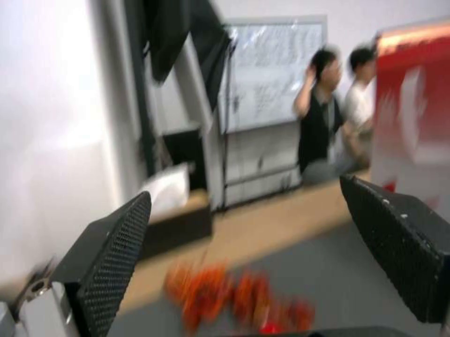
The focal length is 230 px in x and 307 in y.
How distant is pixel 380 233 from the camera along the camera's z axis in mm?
90

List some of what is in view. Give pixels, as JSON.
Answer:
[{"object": "scraps", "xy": [225, 291]}]
